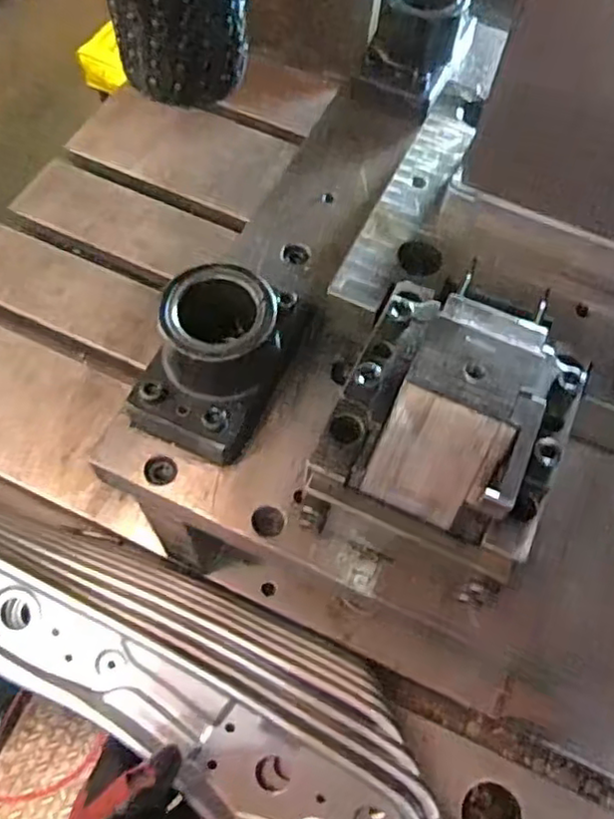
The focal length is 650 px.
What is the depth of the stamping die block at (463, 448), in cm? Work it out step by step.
Edge pixels: (545, 301), (456, 563)
Physical size ≈ 16.0 cm
Size in pixels = √((545 - 456)² + (563 - 301)²) = 277 px
Depth = focal length · physical size / size in pixels = 650 · 16.0 / 277 = 37.5 cm
